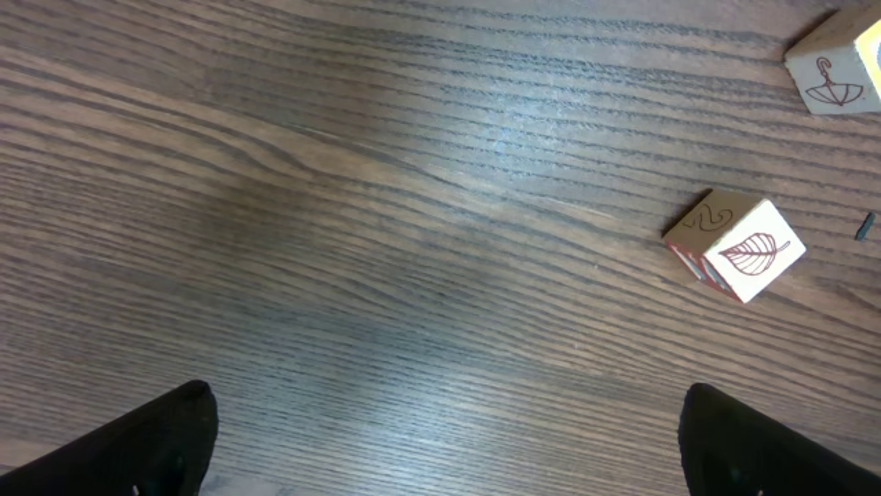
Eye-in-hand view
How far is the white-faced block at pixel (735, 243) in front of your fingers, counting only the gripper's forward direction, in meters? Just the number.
0.078
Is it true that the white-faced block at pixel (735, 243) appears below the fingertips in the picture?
no
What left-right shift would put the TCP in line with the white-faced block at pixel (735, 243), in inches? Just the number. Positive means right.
+4.3
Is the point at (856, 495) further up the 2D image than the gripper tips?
no
